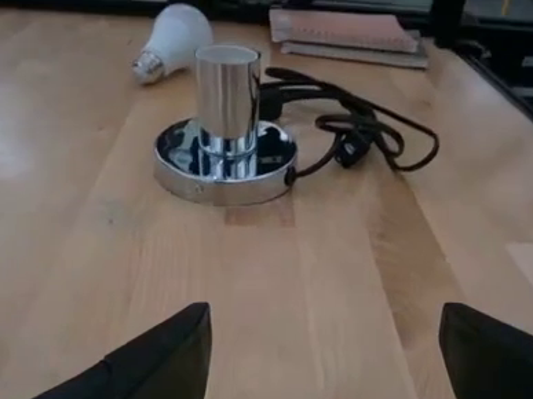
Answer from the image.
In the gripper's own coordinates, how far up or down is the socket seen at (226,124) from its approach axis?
up 1.2 in
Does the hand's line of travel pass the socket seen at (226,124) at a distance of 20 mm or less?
no
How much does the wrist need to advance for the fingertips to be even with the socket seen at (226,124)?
approx. 7.8 in
